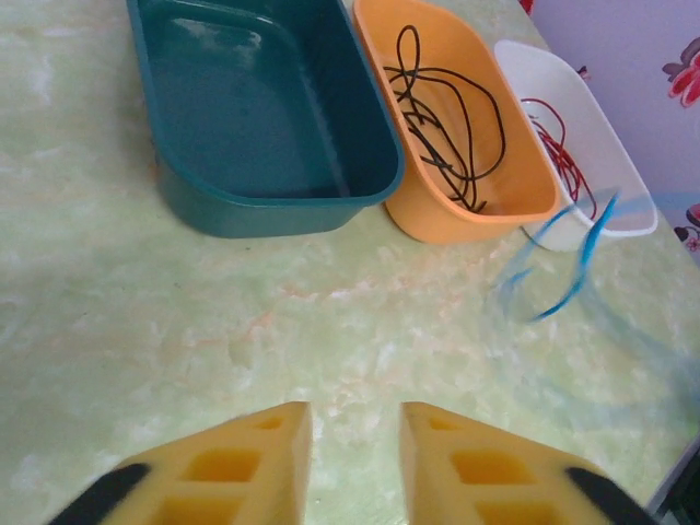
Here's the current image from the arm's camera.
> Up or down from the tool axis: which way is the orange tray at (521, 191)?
Down.
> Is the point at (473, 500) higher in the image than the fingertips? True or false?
False.
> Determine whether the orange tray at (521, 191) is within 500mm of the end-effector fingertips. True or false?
True.
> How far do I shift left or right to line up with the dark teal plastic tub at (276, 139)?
64mm left.
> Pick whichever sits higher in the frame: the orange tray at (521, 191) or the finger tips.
The orange tray at (521, 191).
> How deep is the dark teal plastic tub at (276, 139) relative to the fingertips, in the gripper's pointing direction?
271mm.
